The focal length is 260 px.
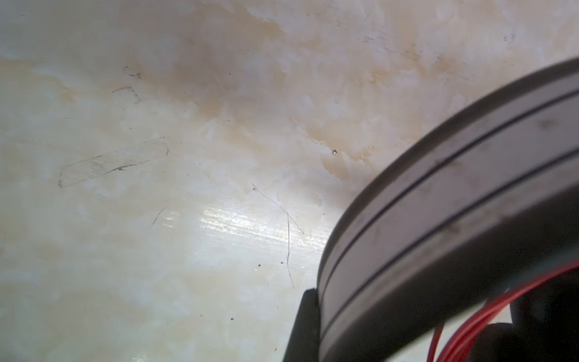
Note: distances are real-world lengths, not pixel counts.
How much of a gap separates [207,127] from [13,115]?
0.358 ft

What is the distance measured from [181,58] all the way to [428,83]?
181 mm

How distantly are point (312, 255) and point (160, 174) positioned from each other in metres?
0.13

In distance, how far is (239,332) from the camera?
0.24 meters

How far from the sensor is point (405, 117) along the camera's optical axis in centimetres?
19.8

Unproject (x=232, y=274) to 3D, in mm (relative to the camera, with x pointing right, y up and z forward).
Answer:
(-43, -67, 222)

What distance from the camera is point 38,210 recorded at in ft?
0.64

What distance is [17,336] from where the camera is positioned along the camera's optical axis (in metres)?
0.22

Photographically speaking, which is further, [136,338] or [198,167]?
[136,338]

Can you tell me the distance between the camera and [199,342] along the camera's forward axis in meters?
0.24

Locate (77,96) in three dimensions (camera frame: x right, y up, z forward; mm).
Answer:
(-130, 50, 178)

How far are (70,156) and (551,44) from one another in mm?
377

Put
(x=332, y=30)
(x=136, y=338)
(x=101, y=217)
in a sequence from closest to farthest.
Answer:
(x=332, y=30), (x=101, y=217), (x=136, y=338)

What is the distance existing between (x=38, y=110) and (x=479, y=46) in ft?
1.02

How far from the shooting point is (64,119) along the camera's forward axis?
181 mm

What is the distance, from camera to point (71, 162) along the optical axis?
0.19 metres

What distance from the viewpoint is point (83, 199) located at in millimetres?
196

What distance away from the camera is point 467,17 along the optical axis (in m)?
0.18

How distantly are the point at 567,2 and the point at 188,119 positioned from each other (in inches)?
12.61

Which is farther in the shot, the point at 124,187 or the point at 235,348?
the point at 235,348

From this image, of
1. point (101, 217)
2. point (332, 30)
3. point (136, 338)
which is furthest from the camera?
point (136, 338)

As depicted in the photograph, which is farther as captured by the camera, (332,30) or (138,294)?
(138,294)

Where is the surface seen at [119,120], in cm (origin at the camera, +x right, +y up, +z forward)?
(-10.9, 3.7, 18.3)
